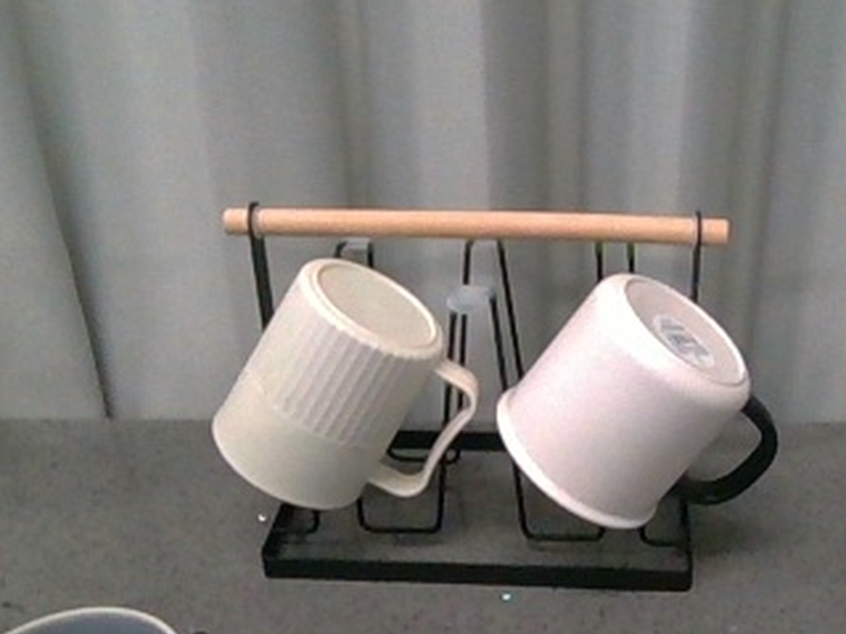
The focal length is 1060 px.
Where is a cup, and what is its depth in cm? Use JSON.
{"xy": [345, 360], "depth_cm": 46.8}
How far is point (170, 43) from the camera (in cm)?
57.9
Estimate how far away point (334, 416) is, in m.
0.482
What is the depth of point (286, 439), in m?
0.486
